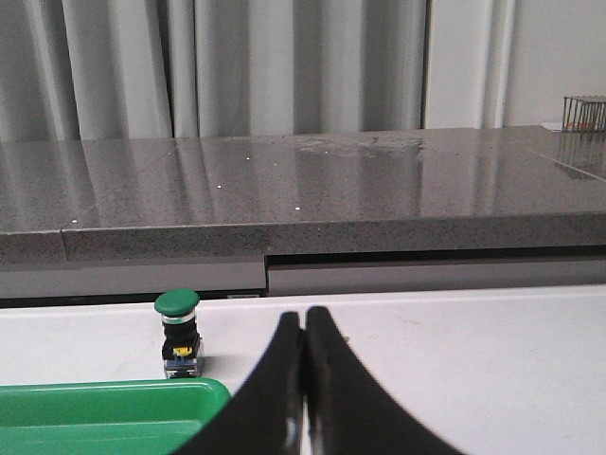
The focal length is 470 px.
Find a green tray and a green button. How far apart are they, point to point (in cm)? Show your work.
Green tray: at (137, 417), depth ≈ 38.0 cm
Green button: at (175, 302), depth ≈ 40.8 cm
Difference in the image plane ≈ 9.0 cm
Depth difference = 40.8 - 38.0 = 2.8 cm
Distance = sqrt(difference in the image plane^2 + depth difference^2) = sqrt(9.0^2 + 2.8^2) = 9.4 cm
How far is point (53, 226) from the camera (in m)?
0.542
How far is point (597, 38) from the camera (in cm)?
103.5
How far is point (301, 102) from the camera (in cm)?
111.5
